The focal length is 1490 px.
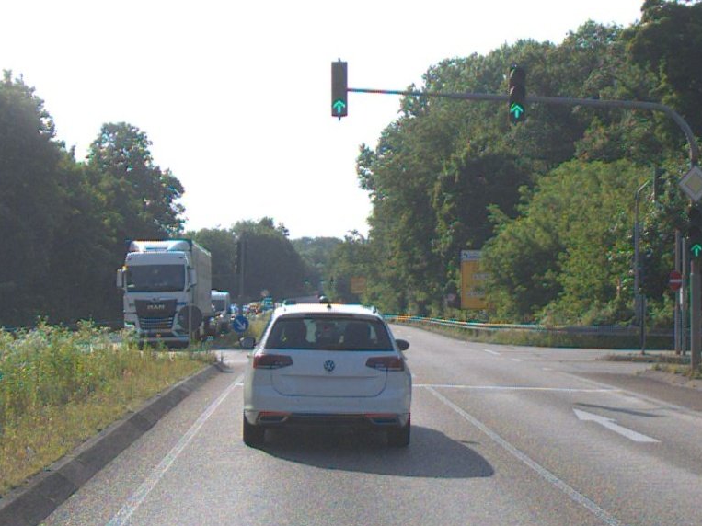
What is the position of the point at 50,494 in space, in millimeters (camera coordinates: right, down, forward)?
(-2230, 1638, 10962)

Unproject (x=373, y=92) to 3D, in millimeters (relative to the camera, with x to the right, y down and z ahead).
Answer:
(483, -3538, 32426)

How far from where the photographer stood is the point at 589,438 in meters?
17.6

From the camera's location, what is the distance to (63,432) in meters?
15.0

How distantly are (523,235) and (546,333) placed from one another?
17.3m

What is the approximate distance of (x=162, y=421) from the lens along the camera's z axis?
18.4 metres

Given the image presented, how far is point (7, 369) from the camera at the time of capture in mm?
16411

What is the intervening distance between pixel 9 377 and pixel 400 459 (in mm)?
4901

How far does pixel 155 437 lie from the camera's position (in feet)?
53.7

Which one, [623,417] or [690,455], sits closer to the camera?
[690,455]

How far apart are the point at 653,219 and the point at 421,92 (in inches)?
1180

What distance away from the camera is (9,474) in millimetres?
11319

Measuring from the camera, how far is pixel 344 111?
3211 cm

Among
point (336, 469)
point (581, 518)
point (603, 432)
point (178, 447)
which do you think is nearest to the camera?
point (581, 518)

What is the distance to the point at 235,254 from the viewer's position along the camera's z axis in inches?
2076

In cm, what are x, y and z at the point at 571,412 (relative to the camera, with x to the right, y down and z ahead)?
(317, 204, 2133)

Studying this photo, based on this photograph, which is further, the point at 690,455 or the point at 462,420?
the point at 462,420

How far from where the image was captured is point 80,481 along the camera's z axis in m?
11.9

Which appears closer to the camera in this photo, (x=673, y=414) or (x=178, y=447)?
(x=178, y=447)

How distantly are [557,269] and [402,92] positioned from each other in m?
45.9

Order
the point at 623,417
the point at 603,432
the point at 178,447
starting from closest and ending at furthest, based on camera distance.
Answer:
the point at 178,447 → the point at 603,432 → the point at 623,417

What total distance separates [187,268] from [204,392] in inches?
1220

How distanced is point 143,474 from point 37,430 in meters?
2.80
